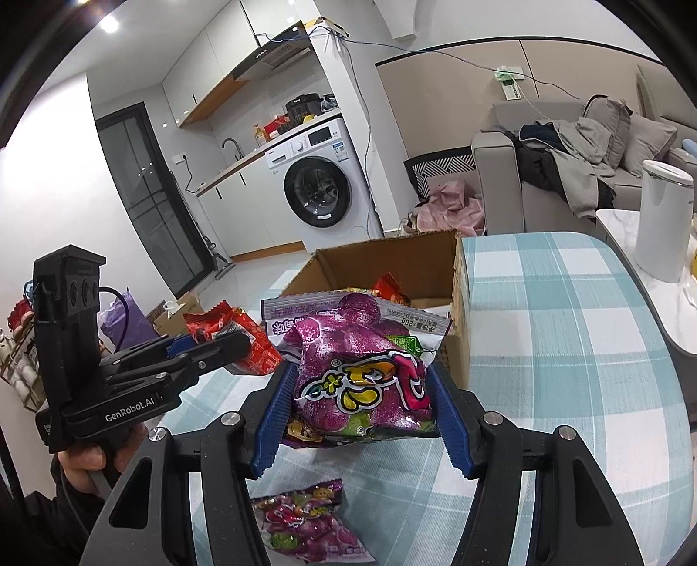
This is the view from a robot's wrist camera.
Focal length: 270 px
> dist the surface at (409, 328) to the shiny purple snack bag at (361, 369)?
Roughly 0.033 m
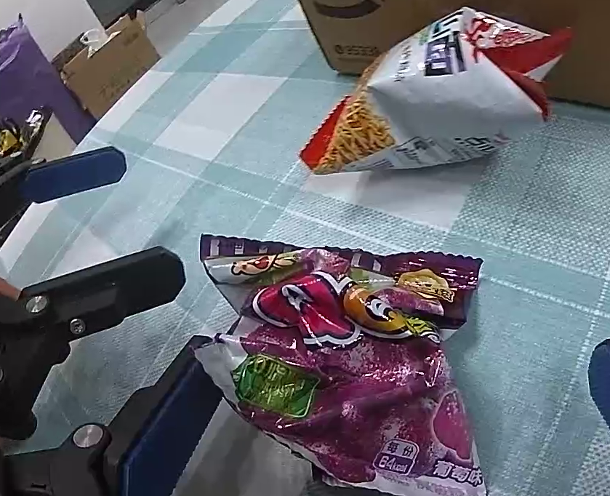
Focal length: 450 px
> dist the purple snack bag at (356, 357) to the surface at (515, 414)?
Roughly 0.051 m
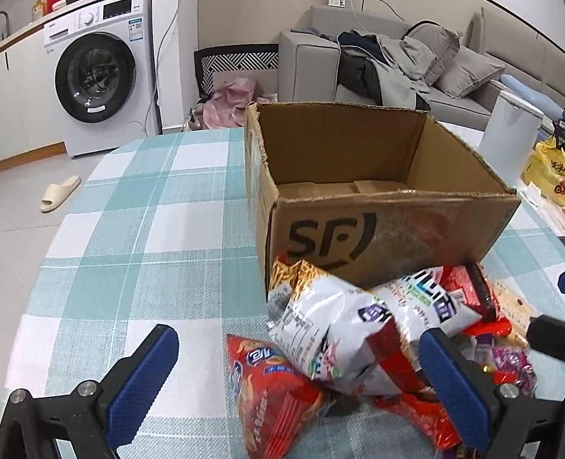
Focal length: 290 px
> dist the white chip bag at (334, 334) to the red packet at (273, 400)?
Roughly 0.043 m
